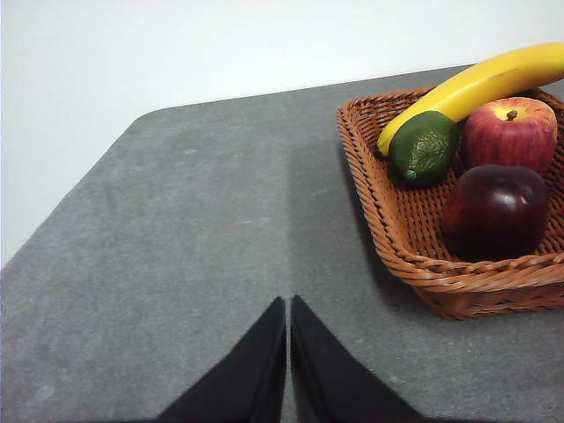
The apple near (511, 132) vs the basket near (458, 283): how much deeper into the scene is the first? 0.098 meters.
Depth-wise, point (155, 294) or point (486, 100): which comes first? Point (155, 294).
What's the distance from my viewpoint to the plum near (496, 211)? 0.241 meters.
